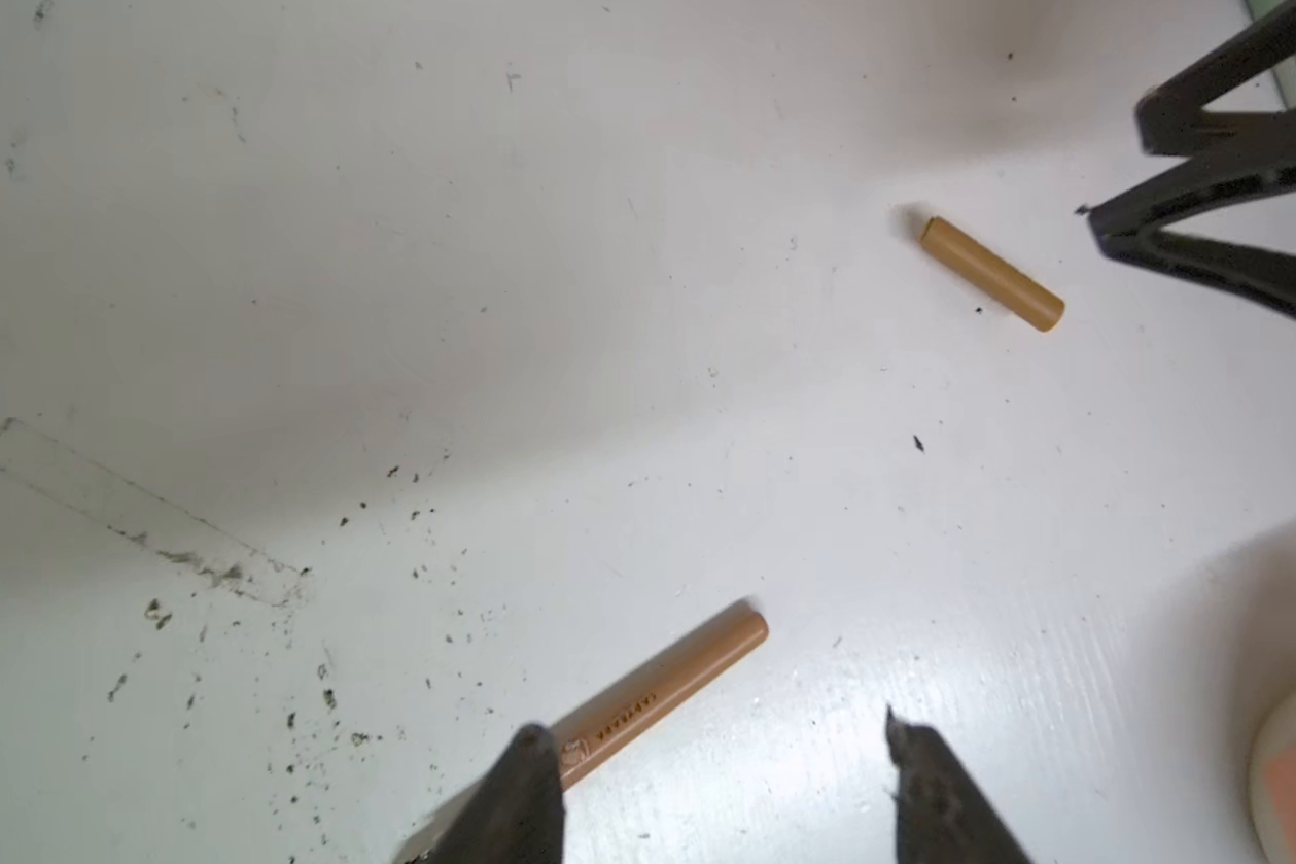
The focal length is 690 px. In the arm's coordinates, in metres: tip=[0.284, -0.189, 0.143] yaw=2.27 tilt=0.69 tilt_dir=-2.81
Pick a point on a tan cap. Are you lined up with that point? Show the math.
Tan cap: at (991, 274)
Going straight down, the gripper lands at: (607, 622)
Error right in the image ≈ 0.138 m
Error up in the image ≈ 0.113 m
Image right, in the arm's axes = (cos(yaw), sin(yaw)) = (cos(2.27), sin(2.27)) = (-0.644, 0.765)
Image up, in the arm's axes = (-sin(yaw), cos(yaw)) = (-0.765, -0.644)
Move = error right × image right + error up × image up = 0.138 × (-0.644, 0.765) + 0.113 × (-0.765, -0.644) = (-0.175, 0.033) m
New position = tip + move = (0.284, -0.189) + (-0.175, 0.033) = (0.109, -0.156) m
Distance to move = √((-0.175)² + 0.033²) = 0.178 m
Lined up (within 0.02 m)? 0.178 ≥ 0.02, so no
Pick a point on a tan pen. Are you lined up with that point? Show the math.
Tan pen: at (664, 693)
Going straight down, the gripper lands at: (607, 622)
Error right in the image ≈ 0.018 m
Error up in the image ≈ -0.020 m
Image right, in the arm's axes = (cos(yaw), sin(yaw)) = (cos(2.27), sin(2.27)) = (-0.644, 0.765)
Image up, in the arm's axes = (-sin(yaw), cos(yaw)) = (-0.765, -0.644)
Move = error right × image right + error up × image up = 0.018 × (-0.644, 0.765) + (-0.020) × (-0.765, -0.644) = (0.004, 0.027) m
New position = tip + move = (0.284, -0.189) + (0.004, 0.027) = (0.288, -0.162) m
Distance to move = √(0.004² + 0.027²) = 0.027 m
Lined up (within 0.02 m)? 0.027 ≥ 0.02, so no
